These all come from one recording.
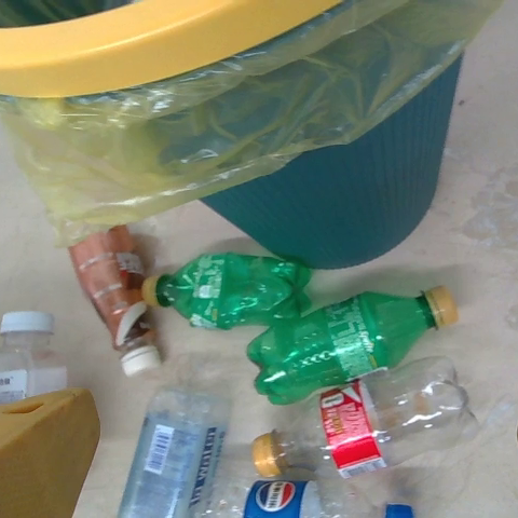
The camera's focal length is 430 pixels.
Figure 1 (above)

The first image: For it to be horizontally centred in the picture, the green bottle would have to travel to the left.
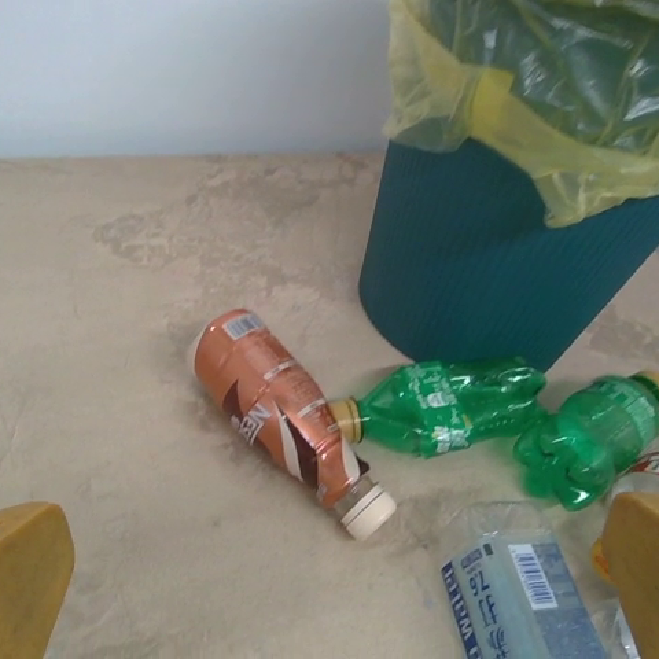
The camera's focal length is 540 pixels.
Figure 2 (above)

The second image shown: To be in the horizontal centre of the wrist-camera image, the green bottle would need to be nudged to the left.
